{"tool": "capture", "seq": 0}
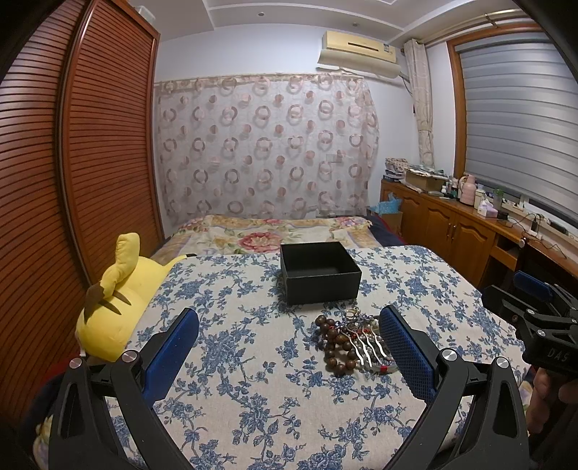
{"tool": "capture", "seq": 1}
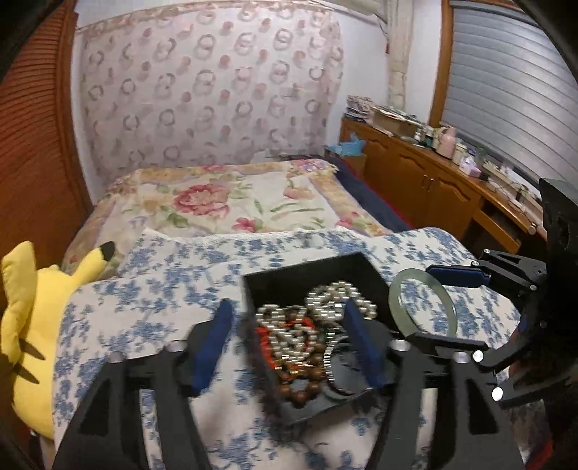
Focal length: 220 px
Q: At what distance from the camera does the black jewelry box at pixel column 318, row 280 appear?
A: Estimated at 0.7 ft.
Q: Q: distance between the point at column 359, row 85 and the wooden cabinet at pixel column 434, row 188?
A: Best guess: 4.4 ft.
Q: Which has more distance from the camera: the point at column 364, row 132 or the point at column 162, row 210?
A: The point at column 364, row 132.
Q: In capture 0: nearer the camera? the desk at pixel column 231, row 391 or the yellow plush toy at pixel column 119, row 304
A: The closer one is the desk.
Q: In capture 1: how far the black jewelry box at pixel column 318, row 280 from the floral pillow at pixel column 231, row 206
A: I get 2.5 ft.
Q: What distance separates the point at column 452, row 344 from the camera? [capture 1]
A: Close to 0.3 ft.
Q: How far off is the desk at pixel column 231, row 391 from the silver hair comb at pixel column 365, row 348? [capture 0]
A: Approximately 0.6 ft.
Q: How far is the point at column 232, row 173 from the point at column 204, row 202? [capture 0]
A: Approximately 1.4 ft.
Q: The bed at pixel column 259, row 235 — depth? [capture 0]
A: About 4.5 ft.
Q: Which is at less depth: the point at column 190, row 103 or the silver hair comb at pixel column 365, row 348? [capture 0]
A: The silver hair comb at pixel column 365, row 348 is closer.
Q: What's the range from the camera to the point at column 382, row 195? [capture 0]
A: About 7.5 ft from the camera.
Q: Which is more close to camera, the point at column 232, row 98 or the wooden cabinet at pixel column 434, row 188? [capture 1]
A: The wooden cabinet at pixel column 434, row 188 is the nearer one.
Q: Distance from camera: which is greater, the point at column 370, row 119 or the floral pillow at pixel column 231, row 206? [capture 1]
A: The point at column 370, row 119 is deeper.
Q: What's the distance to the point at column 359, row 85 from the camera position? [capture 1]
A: It's about 5.6 ft away.
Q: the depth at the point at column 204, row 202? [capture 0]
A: About 7.1 ft from the camera.
